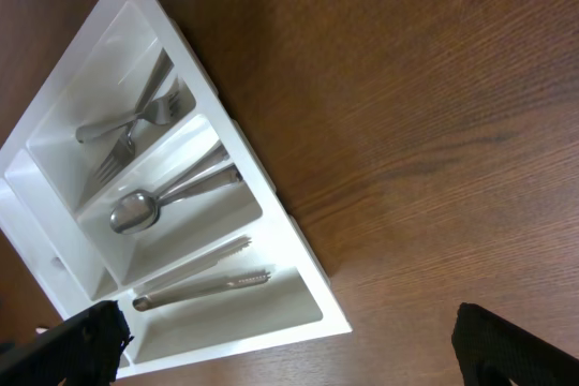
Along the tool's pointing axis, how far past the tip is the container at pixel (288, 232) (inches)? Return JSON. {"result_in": 6.5}
